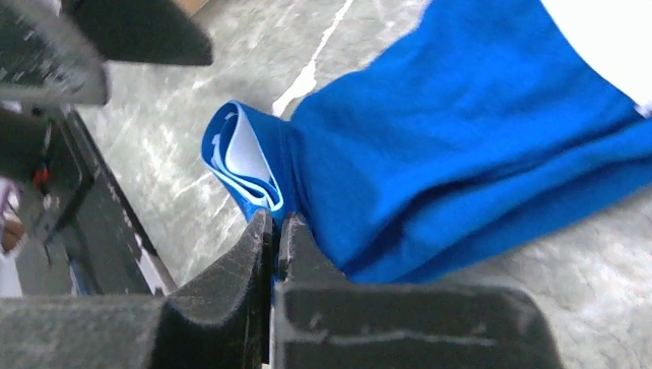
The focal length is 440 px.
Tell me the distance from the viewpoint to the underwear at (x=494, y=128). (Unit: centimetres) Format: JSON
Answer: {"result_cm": 14.1}
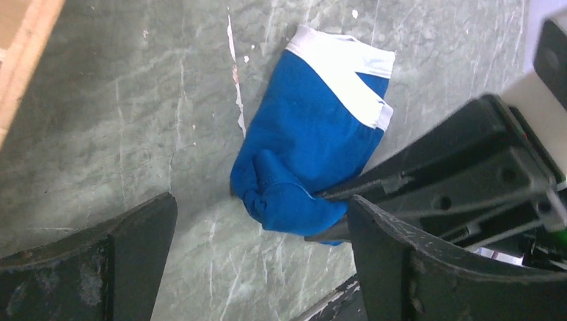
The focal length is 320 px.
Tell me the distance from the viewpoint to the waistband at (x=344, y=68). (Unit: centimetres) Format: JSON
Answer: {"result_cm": 22.2}
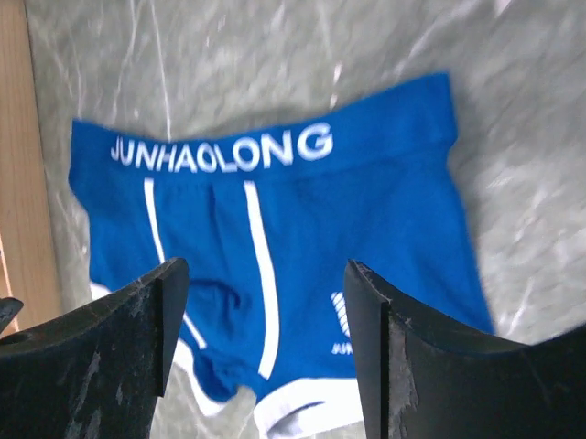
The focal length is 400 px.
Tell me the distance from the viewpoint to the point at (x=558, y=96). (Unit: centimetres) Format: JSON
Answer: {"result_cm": 16.1}
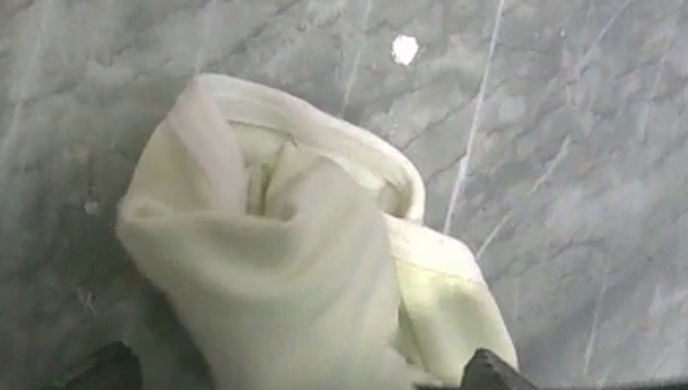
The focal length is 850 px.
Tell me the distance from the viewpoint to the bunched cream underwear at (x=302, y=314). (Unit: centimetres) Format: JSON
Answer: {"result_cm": 13.8}
